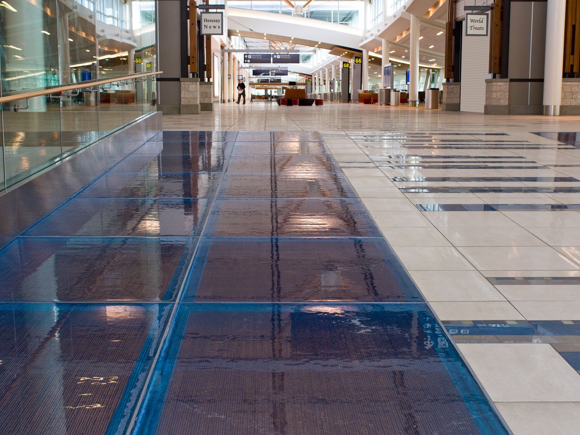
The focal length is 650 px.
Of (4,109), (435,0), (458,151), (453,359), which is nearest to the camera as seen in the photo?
(453,359)

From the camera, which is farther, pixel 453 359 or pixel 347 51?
pixel 347 51

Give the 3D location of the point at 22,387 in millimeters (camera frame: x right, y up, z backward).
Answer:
(-924, -586, -2274)

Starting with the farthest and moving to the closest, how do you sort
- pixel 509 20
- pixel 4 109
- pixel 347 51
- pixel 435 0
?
pixel 347 51 → pixel 435 0 → pixel 509 20 → pixel 4 109

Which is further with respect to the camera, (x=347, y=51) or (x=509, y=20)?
(x=347, y=51)

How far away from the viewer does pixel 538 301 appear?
3142 mm

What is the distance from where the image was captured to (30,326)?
9.39 ft

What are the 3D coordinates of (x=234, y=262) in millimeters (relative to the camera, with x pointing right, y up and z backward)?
(-325, -268, -3861)

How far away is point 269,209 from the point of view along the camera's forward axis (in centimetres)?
549

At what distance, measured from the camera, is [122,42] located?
33.8 ft

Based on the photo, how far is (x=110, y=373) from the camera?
93.9 inches

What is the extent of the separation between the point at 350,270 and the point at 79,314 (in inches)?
58.4

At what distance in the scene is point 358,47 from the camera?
173ft

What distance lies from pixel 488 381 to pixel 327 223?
8.96ft

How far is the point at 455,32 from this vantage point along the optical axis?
2878 centimetres

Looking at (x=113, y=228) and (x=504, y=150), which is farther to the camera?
(x=504, y=150)

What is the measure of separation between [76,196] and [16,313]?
329 cm

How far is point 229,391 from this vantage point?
223 cm

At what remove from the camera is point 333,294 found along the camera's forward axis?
10.8ft

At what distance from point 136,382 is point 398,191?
4.35 m

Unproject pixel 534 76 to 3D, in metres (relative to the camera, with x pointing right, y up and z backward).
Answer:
(8.41, 4.85, -22.25)

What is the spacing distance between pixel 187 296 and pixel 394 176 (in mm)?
4367

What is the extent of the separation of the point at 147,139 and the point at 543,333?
955 centimetres
